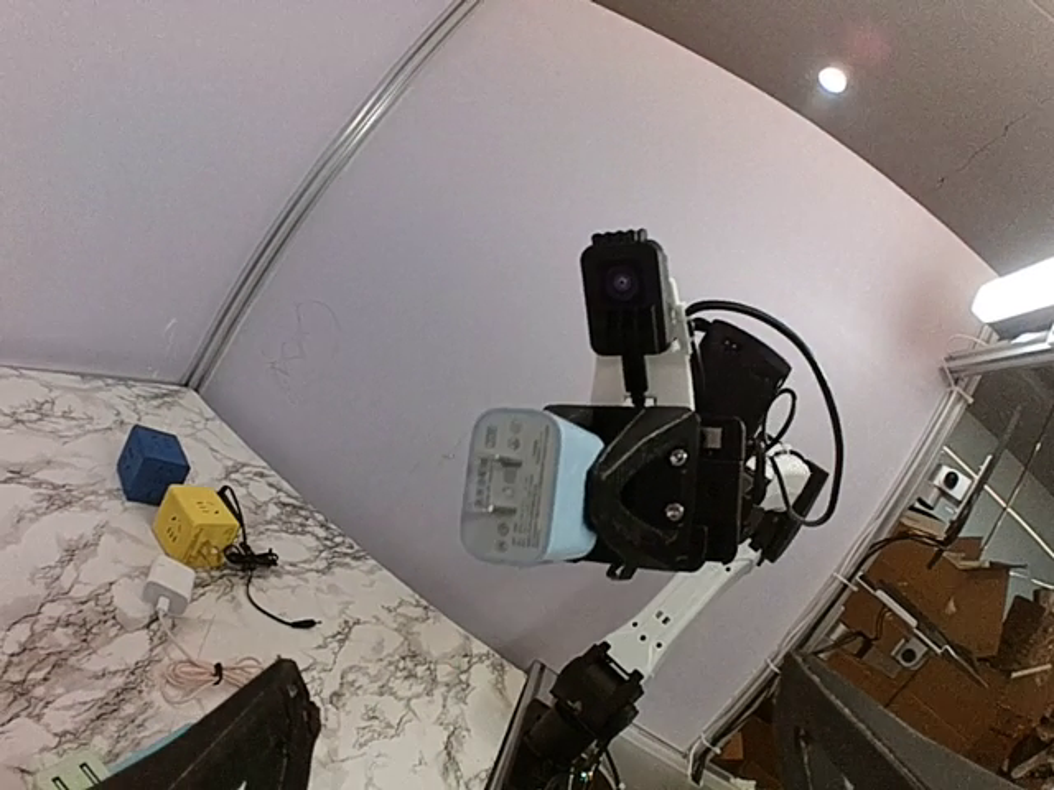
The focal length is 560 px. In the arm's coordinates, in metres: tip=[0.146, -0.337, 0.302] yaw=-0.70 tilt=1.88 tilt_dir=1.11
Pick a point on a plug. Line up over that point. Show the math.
Plug: pixel (170, 583)
Where the gripper would land: below the image
Gap right in the image ~ -0.194 m
Gap up in the image ~ 0.283 m
Image right, in the arm's axes = (cos(yaw), sin(yaw)) = (cos(-0.70), sin(-0.70)) = (0.765, -0.644)
Image up, in the arm's axes = (-sin(yaw), cos(yaw)) = (0.644, 0.765)
Move = gap right * image right + gap up * image up = -0.194 * (0.765, -0.644) + 0.283 * (0.644, 0.765) = (0.034, 0.341) m
New position = tip + move = (0.146, -0.337) + (0.034, 0.341) = (0.180, 0.004) m
Distance to move = sqrt(0.034**2 + 0.341**2) = 0.343 m
Lined up before moving (within 0.02 m)? 0.343 >= 0.02, so no
